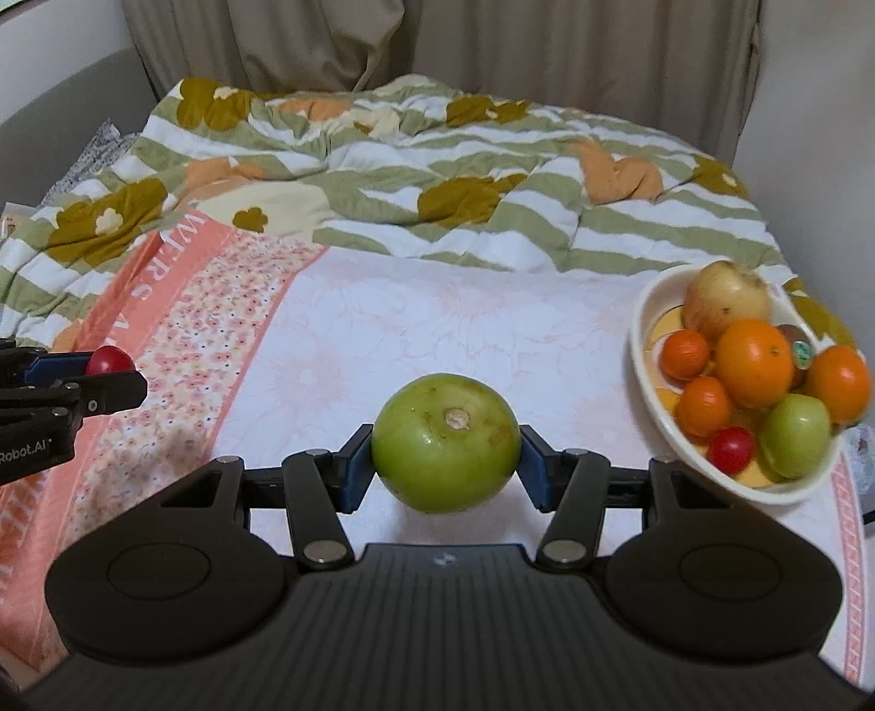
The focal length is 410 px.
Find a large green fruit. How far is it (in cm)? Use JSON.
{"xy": [444, 440], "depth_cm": 11.0}
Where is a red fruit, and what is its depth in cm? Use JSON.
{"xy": [730, 453], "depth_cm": 18.6}
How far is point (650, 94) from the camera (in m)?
1.035
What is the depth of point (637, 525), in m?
0.186
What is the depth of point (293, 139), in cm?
80.9
